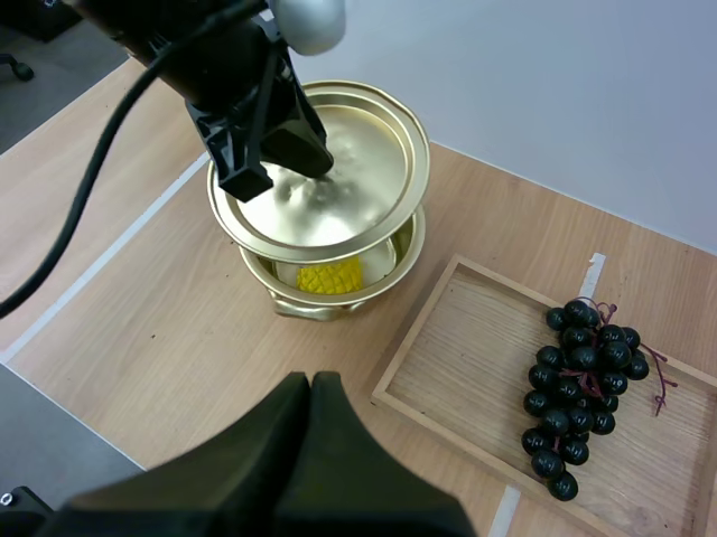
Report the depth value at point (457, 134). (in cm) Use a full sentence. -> The depth of point (457, 134) is 50.5 cm.
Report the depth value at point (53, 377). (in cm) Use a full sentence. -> The depth of point (53, 377) is 39.1 cm.
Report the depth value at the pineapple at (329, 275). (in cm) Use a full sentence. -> The depth of the pineapple at (329, 275) is 37.6 cm.
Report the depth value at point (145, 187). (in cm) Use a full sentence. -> The depth of point (145, 187) is 50.2 cm.
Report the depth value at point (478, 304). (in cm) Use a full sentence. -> The depth of point (478, 304) is 41.3 cm.
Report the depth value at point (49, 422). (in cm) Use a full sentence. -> The depth of point (49, 422) is 106.2 cm.
